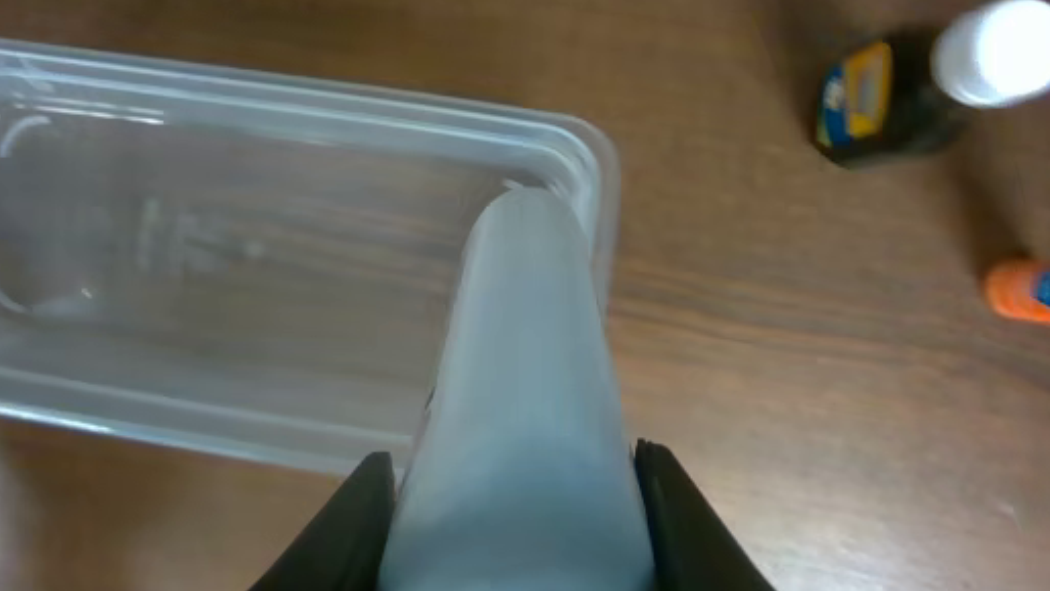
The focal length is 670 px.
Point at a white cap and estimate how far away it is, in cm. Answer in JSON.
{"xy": [940, 80], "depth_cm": 22.5}
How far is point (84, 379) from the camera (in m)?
0.34
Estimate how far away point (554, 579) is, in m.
0.07
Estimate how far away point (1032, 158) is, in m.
0.31
